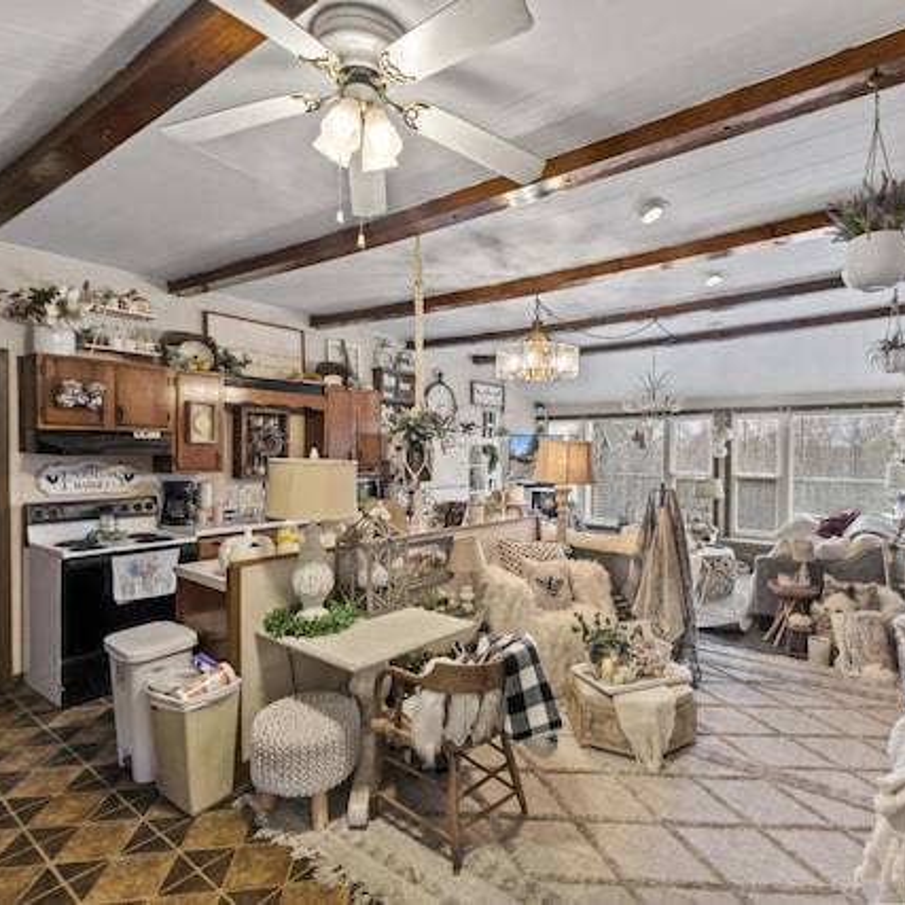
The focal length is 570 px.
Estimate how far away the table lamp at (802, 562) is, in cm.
445.7
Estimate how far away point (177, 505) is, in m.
4.375
